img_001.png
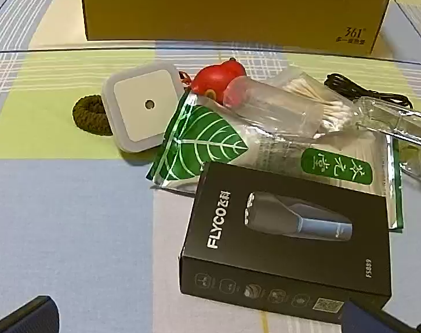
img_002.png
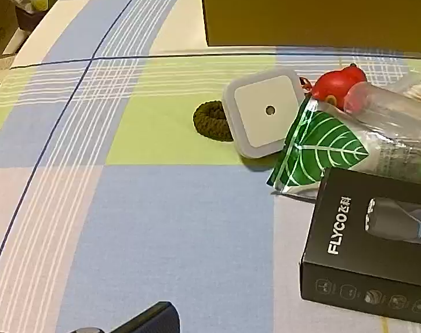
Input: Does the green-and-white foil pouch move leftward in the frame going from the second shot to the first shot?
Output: yes
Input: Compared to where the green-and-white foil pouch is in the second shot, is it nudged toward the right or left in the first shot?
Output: left
